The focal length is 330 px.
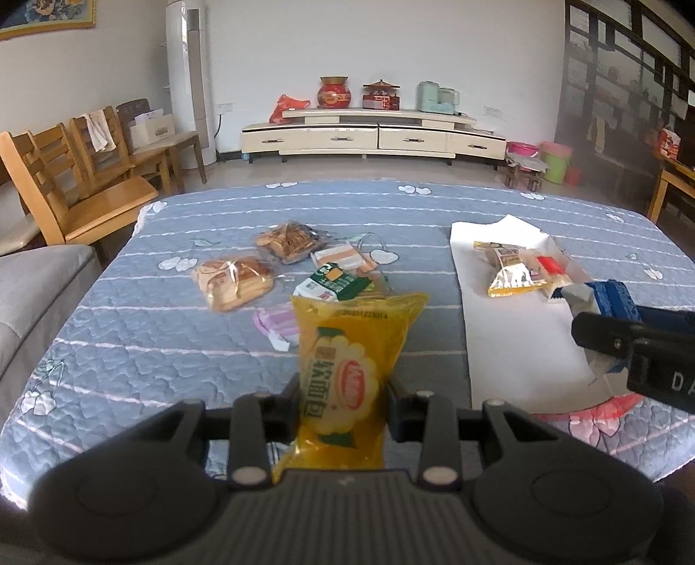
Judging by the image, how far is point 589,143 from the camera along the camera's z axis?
7.348ft

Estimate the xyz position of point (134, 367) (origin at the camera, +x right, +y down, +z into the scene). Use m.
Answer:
(-0.222, 0.065, 0.284)

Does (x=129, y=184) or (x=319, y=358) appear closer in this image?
(x=319, y=358)

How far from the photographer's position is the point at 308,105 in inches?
94.25

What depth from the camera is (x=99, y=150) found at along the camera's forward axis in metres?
1.42

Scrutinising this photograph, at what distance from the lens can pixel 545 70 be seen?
6.581ft

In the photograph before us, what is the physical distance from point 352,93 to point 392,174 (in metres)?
0.87

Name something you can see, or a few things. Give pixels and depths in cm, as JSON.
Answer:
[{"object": "yellow bread pack", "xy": [347, 377], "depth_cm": 11.9}, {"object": "blue quilted table", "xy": [130, 347], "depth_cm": 30.5}]

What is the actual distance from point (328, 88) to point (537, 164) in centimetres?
174.8

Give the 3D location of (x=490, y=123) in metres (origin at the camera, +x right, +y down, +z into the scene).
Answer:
(1.329, -1.661, 2.420)

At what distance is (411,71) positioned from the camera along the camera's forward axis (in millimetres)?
2189

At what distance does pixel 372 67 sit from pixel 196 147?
1582mm

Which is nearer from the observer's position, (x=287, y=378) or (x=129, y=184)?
(x=287, y=378)

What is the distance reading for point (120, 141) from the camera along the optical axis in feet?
5.15

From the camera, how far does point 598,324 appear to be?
0.12 metres

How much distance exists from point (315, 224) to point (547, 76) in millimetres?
3211

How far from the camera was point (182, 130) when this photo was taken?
2.21 meters

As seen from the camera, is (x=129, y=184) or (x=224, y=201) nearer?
(x=224, y=201)
